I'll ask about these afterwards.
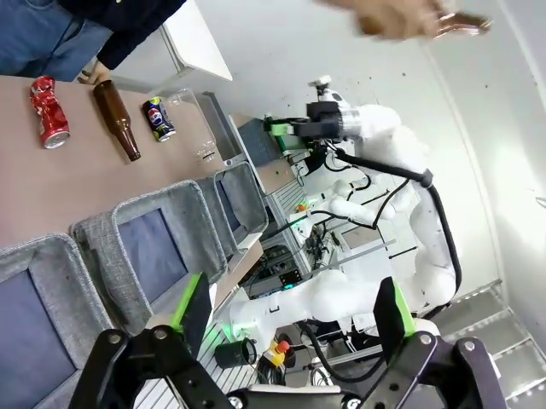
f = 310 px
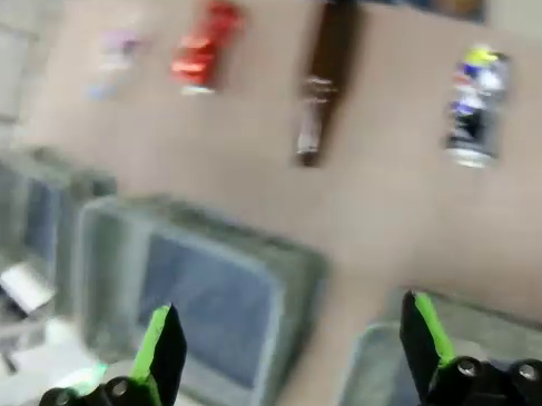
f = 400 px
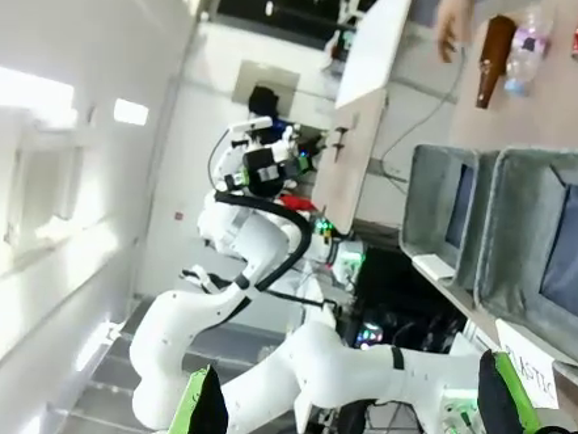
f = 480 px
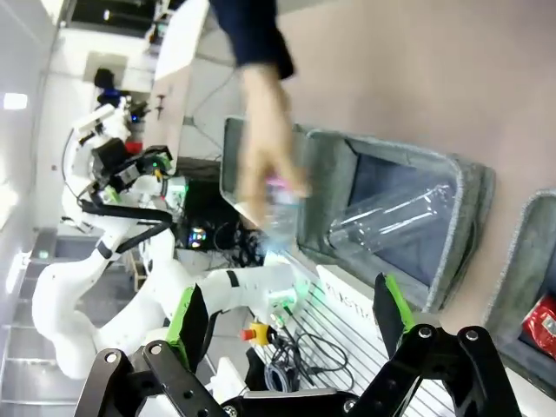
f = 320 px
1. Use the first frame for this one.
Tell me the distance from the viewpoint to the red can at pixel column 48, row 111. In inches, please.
16.8
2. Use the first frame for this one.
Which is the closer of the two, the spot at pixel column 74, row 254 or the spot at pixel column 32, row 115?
spot at pixel column 74, row 254
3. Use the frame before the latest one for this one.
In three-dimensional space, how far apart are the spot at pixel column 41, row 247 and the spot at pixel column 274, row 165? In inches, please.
119.1
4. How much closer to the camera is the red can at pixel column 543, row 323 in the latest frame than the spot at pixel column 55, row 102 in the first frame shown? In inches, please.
8.2
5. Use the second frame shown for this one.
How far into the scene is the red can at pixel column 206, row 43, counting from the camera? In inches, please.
17.1
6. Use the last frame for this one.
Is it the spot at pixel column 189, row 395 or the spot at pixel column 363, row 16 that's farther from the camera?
spot at pixel column 363, row 16
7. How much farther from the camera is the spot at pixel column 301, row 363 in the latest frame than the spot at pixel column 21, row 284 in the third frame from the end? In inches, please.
9.7
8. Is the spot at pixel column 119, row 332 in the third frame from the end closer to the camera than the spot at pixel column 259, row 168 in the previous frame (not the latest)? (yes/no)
Yes.
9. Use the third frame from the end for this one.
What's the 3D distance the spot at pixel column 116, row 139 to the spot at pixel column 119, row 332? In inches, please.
10.6
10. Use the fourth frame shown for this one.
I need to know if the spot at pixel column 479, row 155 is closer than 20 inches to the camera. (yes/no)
Yes.
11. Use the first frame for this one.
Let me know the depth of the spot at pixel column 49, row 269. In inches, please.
13.4
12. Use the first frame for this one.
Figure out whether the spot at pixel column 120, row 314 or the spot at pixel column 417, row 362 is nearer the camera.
spot at pixel column 417, row 362
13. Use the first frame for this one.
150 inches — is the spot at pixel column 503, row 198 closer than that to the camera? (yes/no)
Yes.
